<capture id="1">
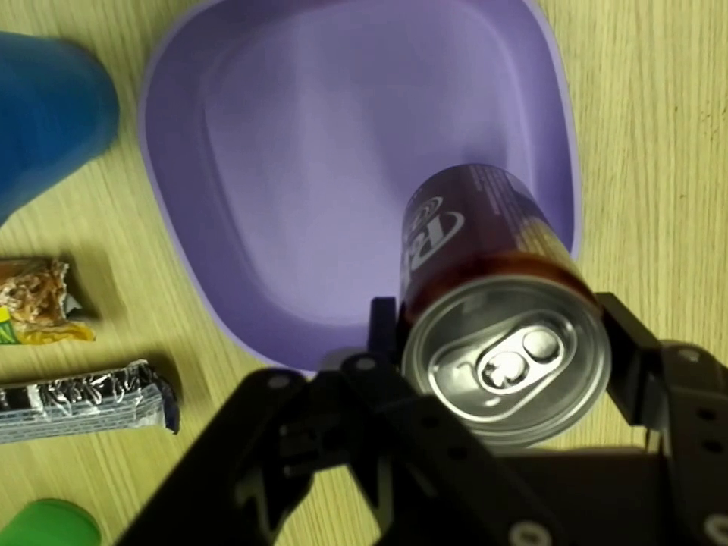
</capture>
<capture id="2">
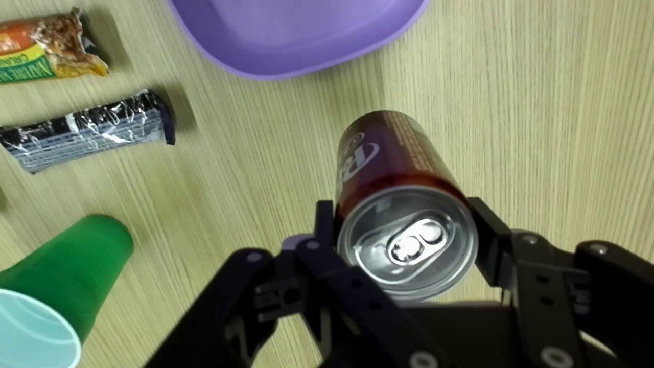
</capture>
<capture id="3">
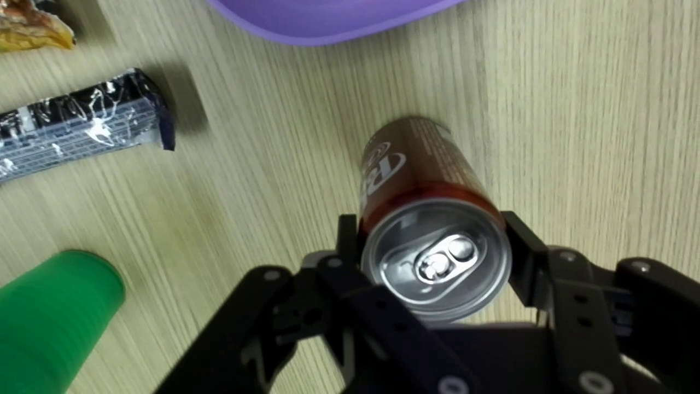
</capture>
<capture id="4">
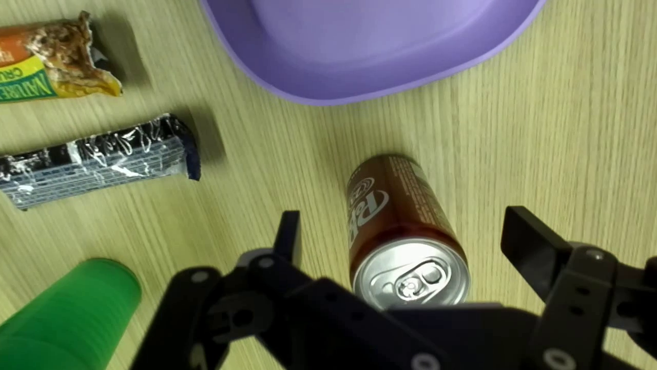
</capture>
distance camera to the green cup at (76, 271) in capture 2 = 291 millimeters
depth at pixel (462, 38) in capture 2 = 284 millimeters
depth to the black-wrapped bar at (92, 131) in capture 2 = 302 millimeters
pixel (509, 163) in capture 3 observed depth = 239 millimeters
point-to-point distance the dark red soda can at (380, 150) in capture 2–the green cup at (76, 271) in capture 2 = 264 millimeters
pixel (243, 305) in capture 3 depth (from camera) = 103 millimeters
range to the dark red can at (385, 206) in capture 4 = 201 millimeters
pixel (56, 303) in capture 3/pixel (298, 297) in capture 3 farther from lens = pixel (56, 303) in capture 3
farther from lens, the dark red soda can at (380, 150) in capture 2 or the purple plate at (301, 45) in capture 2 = the purple plate
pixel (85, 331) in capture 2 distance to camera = 281 millimeters
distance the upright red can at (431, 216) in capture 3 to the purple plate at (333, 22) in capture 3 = 119 millimeters
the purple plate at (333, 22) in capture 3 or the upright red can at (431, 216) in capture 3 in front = the upright red can
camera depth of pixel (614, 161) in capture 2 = 329 millimeters
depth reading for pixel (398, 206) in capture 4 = 197 millimeters
